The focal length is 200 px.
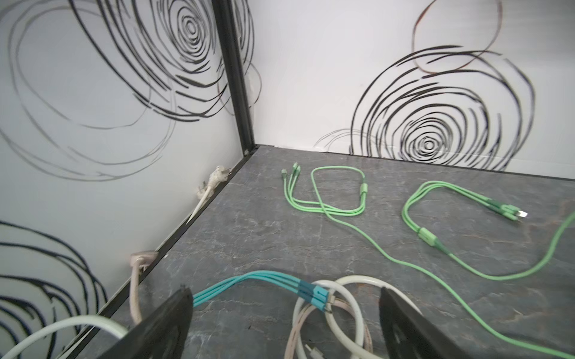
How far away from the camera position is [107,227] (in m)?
0.273

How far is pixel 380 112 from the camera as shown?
442 millimetres

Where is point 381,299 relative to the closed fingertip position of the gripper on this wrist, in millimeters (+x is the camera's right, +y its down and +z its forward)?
(44, -2, -4)

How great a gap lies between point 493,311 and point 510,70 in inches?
14.68

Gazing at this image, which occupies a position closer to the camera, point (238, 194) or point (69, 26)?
point (69, 26)

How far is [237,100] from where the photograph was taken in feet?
1.634

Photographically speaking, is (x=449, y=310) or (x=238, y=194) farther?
(x=238, y=194)

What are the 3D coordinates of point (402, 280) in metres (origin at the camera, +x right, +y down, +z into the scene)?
(0.137, 0.108, 0.235)

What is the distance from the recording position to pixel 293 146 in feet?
1.797

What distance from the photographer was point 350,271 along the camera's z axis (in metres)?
0.247

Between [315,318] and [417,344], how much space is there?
16.5cm

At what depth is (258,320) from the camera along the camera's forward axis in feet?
0.693

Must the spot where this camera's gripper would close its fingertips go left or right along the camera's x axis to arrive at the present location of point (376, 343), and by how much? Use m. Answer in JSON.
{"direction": "right", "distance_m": 0.088}

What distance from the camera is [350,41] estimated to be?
396 mm

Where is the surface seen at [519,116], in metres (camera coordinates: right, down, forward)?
(0.427, -0.114, 0.366)

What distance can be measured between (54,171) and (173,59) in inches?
8.84

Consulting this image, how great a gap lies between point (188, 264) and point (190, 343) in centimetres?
9.0

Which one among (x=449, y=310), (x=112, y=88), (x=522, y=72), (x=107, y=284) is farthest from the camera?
(x=522, y=72)

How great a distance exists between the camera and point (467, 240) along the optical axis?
27.0 cm

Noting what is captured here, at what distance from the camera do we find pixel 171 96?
0.340 meters

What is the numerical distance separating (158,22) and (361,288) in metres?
0.446

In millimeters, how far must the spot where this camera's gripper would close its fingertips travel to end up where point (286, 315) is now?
145

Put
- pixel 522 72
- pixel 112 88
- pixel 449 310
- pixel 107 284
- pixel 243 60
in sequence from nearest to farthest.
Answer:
pixel 449 310, pixel 112 88, pixel 107 284, pixel 522 72, pixel 243 60

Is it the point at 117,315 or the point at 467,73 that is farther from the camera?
the point at 467,73

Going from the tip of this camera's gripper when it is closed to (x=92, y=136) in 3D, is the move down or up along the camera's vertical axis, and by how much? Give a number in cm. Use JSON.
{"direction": "up", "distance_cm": 10.3}

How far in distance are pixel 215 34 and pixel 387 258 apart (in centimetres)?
49.4

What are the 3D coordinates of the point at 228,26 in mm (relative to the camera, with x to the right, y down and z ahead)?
(-118, -304, 416)
